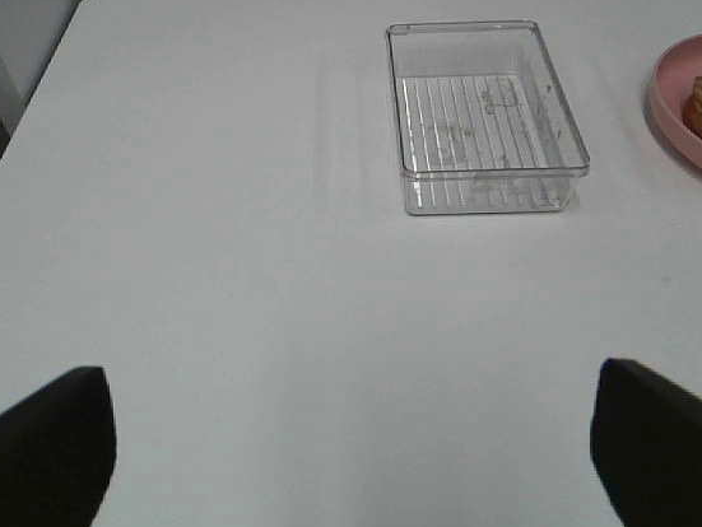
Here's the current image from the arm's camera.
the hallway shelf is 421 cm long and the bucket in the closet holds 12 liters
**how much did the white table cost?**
can't tell from the photo

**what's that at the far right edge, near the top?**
part of a round pink dish

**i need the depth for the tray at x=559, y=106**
48.5 cm

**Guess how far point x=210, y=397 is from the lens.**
38.1 cm

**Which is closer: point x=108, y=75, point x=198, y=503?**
point x=198, y=503

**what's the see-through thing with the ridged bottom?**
an empty plastic container

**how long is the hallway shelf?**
the hallway shelf is 421 cm long.

